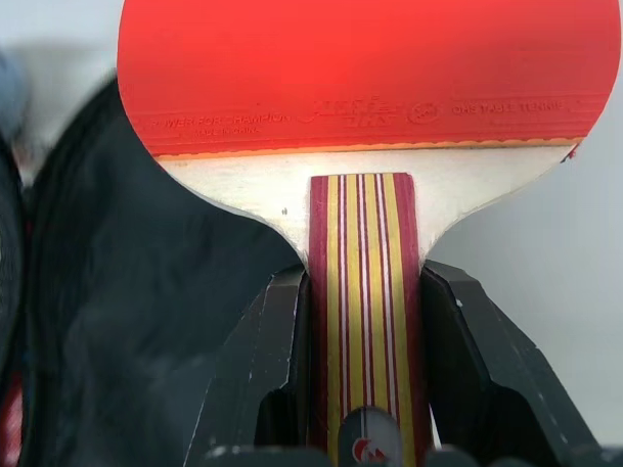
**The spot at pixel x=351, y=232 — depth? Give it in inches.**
About 3.5 inches.

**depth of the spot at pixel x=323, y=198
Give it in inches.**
About 3.8 inches.

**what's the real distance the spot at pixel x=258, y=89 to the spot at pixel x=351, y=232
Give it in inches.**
About 1.9 inches.

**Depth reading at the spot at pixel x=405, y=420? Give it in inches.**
About 2.9 inches.

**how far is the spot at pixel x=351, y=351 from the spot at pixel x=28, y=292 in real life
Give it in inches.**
About 6.0 inches.

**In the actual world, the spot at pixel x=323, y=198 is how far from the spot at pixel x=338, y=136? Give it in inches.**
About 0.7 inches.

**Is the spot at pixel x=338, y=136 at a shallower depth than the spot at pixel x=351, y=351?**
No.

